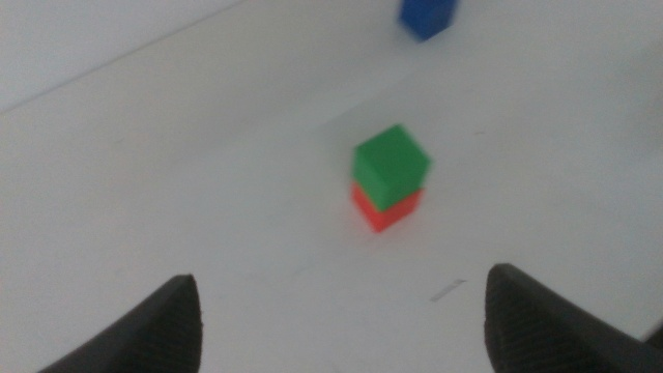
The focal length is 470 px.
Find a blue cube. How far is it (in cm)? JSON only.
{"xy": [427, 15], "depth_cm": 56.3}
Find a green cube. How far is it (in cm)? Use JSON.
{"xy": [392, 162], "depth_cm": 40.6}
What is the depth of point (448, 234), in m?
0.479
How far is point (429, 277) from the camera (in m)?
0.459
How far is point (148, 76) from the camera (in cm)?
60.2
